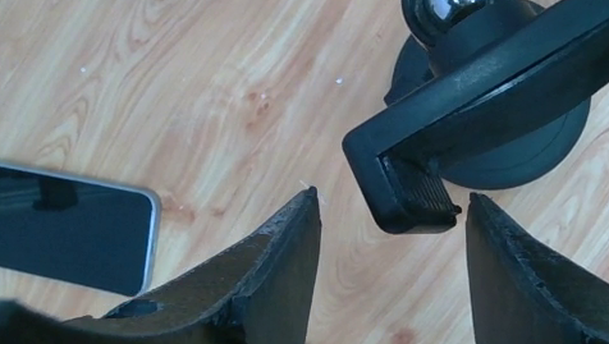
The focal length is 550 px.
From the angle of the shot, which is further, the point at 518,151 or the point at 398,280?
the point at 398,280

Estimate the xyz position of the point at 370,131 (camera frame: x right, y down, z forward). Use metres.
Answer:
(0.014, -0.008, 0.114)

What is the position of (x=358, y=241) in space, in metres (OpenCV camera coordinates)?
(0.035, 0.042, 0.342)

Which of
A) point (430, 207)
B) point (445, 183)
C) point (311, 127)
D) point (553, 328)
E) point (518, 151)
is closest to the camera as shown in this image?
point (553, 328)

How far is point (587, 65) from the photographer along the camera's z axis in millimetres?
102

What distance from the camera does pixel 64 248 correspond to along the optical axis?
0.41m

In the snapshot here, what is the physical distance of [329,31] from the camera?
342 mm

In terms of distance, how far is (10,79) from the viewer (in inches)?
16.81

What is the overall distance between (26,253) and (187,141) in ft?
0.46

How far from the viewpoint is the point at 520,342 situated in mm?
84

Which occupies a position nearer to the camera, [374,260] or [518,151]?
[518,151]

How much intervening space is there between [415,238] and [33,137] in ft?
0.91

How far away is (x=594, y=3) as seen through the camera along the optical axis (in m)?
0.09

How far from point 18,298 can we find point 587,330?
444mm

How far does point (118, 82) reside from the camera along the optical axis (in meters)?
0.40

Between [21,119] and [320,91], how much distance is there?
0.22 m

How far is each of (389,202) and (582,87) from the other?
4.8 cm

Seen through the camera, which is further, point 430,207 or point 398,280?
point 398,280

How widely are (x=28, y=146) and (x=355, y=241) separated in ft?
0.80

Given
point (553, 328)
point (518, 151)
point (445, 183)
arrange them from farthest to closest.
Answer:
point (445, 183) > point (518, 151) > point (553, 328)

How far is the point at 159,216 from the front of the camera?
0.39 meters

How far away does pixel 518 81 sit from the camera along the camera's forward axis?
0.10 meters

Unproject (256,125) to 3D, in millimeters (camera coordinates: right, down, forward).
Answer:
(-29, -30, 362)
